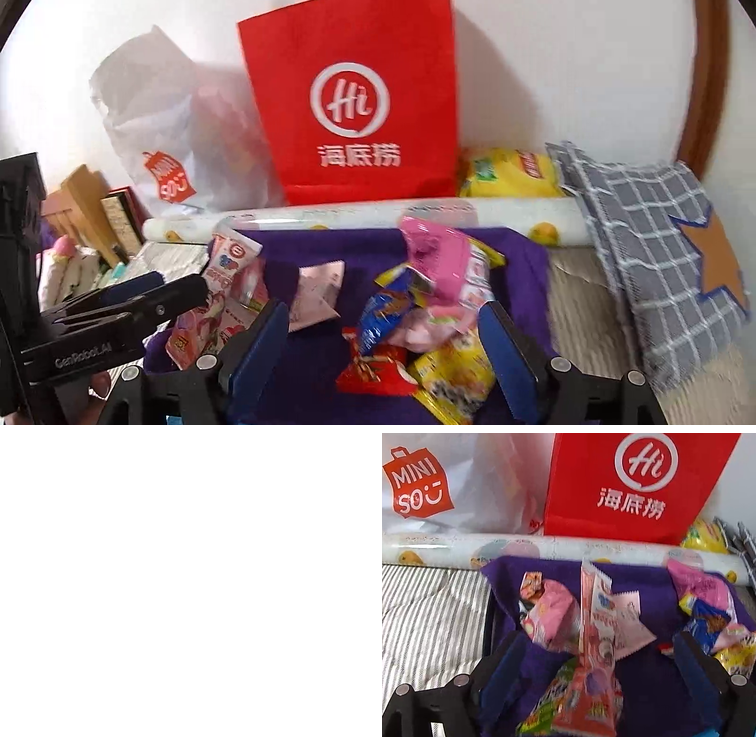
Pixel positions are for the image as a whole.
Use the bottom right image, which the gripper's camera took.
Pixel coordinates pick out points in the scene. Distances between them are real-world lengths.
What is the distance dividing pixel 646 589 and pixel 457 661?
0.240 meters

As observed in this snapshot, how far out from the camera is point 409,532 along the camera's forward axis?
0.778ft

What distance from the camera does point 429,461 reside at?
183 millimetres

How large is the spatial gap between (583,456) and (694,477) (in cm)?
15.4

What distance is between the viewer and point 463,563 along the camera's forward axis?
0.252m

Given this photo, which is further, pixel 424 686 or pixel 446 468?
pixel 446 468

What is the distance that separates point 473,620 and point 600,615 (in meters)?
0.149

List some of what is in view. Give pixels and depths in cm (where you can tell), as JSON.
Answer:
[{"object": "printed roll", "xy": [456, 549], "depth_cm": 24.3}, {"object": "red paper bag", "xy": [640, 450], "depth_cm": 23.1}, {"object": "purple cloth", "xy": [640, 583], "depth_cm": 28.4}, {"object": "green packet", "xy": [544, 708], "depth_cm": 14.4}, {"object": "tall red-and-white stick packet", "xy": [596, 634], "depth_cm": 14.0}, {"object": "white MINISO plastic bag", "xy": [419, 439]}]

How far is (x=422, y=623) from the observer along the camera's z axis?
210mm

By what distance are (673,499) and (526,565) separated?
218 millimetres

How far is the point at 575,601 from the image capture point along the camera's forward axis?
0.655 feet

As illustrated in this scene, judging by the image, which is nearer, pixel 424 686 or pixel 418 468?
pixel 424 686

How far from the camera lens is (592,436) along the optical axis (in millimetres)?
220

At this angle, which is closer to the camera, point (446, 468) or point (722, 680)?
point (722, 680)

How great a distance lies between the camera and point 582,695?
0.119 meters

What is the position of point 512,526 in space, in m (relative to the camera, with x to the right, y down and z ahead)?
(-0.079, -0.079, 0.298)

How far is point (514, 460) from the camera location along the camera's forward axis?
0.265 meters

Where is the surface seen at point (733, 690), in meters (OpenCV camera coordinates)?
(0.055, 0.038, 0.057)
